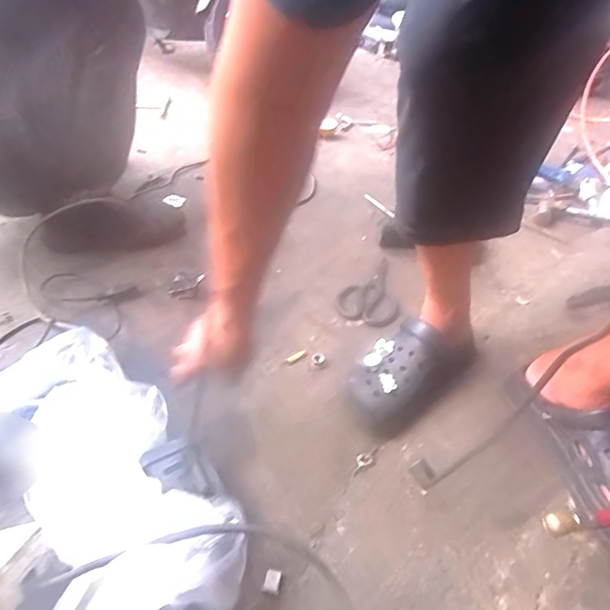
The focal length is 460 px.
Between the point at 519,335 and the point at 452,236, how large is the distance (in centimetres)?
32.8

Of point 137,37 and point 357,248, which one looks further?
point 357,248

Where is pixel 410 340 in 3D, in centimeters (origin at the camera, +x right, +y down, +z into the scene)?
(14.3, 5.0, 62.4)

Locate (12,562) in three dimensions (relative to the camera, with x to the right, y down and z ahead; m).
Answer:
(-0.245, 0.216, 0.374)

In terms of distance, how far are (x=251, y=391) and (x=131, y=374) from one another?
0.174m

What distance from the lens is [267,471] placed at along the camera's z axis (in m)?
0.544

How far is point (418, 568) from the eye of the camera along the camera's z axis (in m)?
0.437

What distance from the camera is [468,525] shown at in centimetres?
47.4

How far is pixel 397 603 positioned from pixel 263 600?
127 mm

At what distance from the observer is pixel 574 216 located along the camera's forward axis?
1.051 meters

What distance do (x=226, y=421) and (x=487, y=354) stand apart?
400 millimetres

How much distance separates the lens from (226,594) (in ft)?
1.273

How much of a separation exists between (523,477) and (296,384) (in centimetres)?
30.6

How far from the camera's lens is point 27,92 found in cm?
67.7

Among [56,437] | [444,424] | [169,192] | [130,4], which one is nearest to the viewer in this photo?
[56,437]

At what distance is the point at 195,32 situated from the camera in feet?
5.586

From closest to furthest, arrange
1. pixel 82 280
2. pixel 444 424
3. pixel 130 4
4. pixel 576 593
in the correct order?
pixel 576 593
pixel 444 424
pixel 130 4
pixel 82 280

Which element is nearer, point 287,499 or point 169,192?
point 287,499

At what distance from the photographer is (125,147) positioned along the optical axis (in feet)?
2.635

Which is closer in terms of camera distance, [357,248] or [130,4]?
[130,4]

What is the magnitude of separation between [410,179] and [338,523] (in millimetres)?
365

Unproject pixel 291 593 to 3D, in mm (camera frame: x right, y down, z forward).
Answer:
(-13, 279, 434)

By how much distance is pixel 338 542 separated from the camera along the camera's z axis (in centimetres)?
47.2
